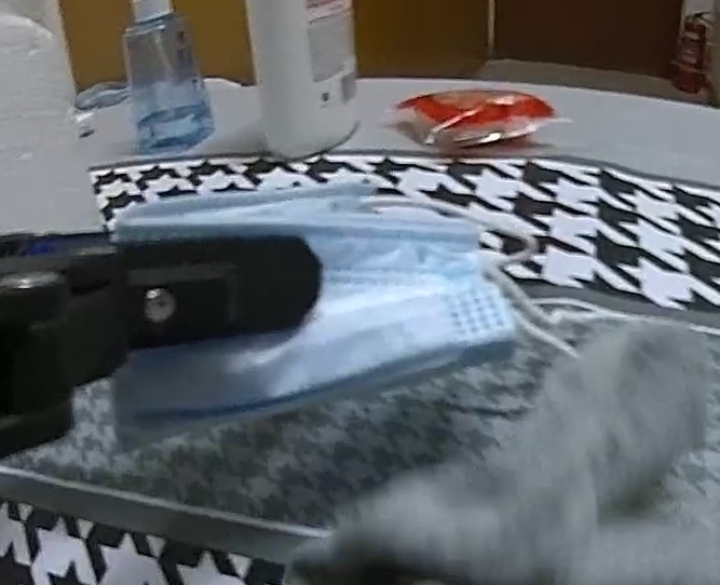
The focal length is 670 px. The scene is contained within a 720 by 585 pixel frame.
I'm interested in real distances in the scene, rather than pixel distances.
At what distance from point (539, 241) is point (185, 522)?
0.17 metres

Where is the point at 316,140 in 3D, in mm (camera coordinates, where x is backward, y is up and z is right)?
(-351, 83, -25)

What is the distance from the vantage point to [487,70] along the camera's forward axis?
3.40 m

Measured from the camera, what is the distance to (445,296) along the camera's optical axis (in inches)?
5.46

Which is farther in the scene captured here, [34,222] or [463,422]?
[34,222]

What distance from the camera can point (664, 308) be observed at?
8.23 inches

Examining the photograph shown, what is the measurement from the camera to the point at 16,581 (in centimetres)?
14.5

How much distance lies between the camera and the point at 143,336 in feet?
0.33

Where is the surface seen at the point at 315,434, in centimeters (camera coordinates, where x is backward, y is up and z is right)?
(-17.5, -3.8, -1.2)

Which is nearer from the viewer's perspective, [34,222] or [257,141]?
[34,222]

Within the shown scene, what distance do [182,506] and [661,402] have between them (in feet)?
0.39

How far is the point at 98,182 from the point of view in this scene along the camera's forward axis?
1.261ft

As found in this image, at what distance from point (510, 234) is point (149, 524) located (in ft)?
0.57

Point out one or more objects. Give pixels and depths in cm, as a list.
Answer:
- mask [335,329]: 12.8 cm
- grey sock [553,490]: 11.1 cm

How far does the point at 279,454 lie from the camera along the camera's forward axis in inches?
6.68

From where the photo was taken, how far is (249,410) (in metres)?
0.12

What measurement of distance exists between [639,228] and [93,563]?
0.23m

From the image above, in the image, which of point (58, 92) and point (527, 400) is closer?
point (527, 400)
